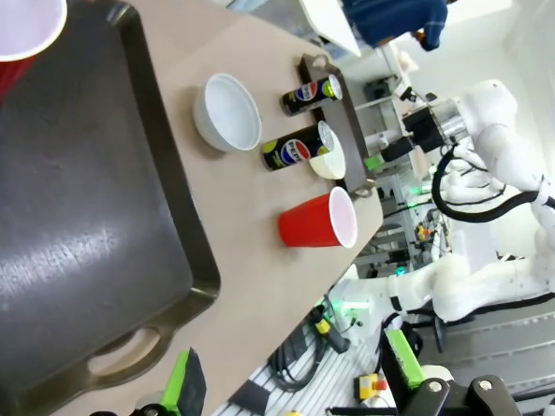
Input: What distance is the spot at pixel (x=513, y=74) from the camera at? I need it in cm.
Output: around 330cm
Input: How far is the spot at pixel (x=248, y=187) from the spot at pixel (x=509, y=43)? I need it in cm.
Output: around 448cm
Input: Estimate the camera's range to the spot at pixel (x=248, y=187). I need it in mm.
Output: around 516mm
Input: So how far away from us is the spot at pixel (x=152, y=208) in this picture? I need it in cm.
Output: around 35cm
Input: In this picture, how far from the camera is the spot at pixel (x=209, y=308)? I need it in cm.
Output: around 36cm
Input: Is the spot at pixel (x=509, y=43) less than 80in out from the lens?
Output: no
